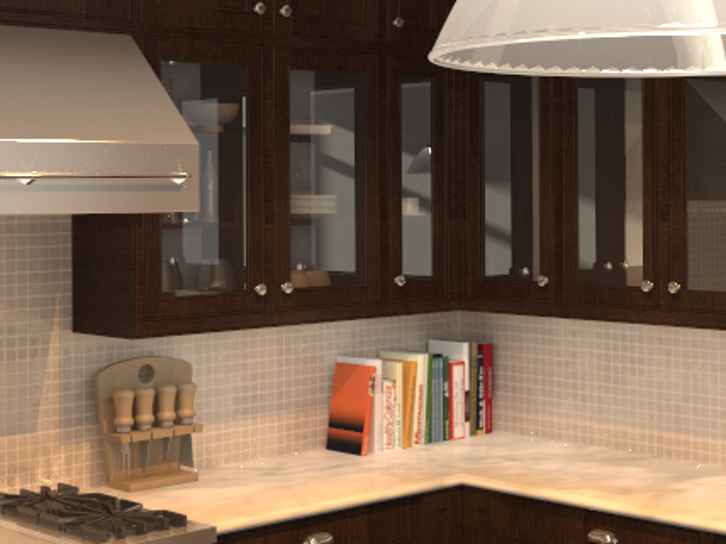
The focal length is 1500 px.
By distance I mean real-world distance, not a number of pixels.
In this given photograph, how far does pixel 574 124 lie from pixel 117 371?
1476mm

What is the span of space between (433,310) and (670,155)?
954 millimetres

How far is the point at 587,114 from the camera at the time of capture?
14.1ft

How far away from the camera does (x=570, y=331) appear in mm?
4774

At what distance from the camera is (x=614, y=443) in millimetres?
4663

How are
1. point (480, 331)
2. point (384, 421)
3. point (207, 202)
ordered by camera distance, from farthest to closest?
point (480, 331), point (384, 421), point (207, 202)

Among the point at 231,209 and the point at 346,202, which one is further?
the point at 346,202

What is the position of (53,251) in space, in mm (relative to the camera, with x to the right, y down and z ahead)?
(-833, -58, 4100)

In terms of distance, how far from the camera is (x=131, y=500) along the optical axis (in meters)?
4.02

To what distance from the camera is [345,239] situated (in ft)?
14.5

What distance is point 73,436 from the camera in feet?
13.7

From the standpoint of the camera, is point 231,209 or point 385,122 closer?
point 231,209

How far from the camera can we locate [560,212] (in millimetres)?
4392

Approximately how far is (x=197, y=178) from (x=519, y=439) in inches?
66.3

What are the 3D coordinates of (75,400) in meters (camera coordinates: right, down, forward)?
(-0.78, 0.35, 4.17)

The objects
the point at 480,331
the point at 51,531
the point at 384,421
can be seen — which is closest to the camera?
the point at 51,531

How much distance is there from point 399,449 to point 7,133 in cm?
185

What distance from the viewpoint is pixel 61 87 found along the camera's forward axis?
3.57 meters

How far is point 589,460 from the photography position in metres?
4.49

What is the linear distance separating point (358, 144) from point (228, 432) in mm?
941

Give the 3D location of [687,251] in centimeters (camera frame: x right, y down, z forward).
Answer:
(89, -6, 406)

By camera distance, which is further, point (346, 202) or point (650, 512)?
point (346, 202)

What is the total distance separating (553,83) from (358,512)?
1370 mm
